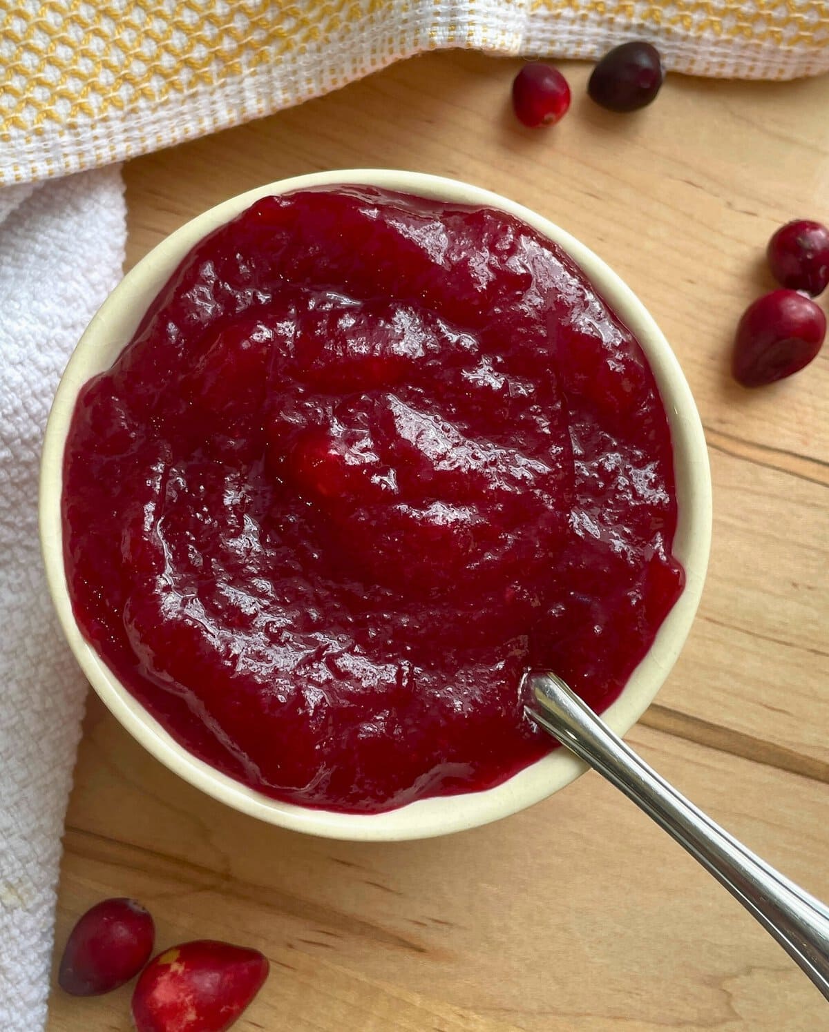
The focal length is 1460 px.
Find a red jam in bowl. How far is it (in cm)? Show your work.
Location: (372, 496)
Edges: (181, 739), (557, 249)
Apparent size = √((557 - 181)² + (739 - 249)²) = 618 px
Physical size ≈ 9.4 cm
Distance from the camera = focal length · physical size / apparent size = 1460 · 9.4 / 618 = 22.2 cm
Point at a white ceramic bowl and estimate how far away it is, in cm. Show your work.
Location: (427, 809)
Edges: (61, 386), (675, 654)
Apparent size = √((675 - 61)² + (654 - 386)²) = 670 px
Physical size ≈ 10.5 cm
Distance from the camera = focal length · physical size / apparent size = 1460 · 10.5 / 670 = 22.9 cm
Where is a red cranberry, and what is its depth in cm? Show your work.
Location: (776, 337)
Edges: (737, 380), (810, 302)
Apparent size = √((810 - 737)² + (380 - 302)²) = 107 px
Physical size ≈ 1.9 cm
Distance from the camera = focal length · physical size / apparent size = 1460 · 1.9 / 107 = 25.9 cm
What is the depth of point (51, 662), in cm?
26.3
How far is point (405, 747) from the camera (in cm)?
22.4
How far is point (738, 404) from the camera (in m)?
0.272
